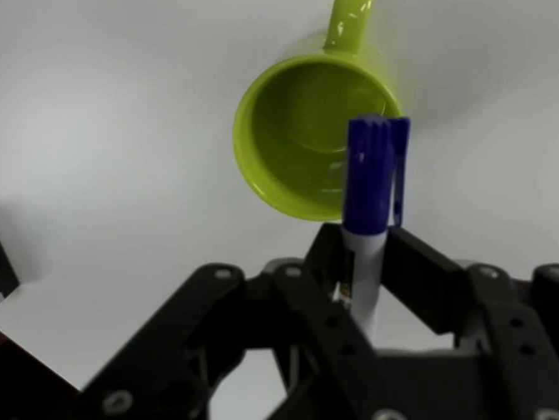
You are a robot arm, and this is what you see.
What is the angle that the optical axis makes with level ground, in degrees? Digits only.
59
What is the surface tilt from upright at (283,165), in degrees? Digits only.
2
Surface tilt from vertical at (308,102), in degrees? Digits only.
88
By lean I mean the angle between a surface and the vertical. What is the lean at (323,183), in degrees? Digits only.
2
